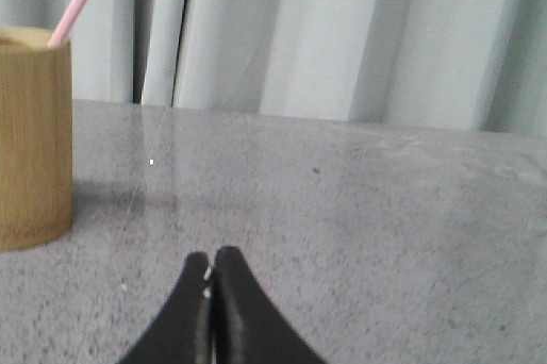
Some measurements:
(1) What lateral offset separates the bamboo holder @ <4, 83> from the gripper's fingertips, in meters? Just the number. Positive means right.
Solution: -0.119
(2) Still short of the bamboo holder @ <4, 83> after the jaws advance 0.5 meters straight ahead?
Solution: no
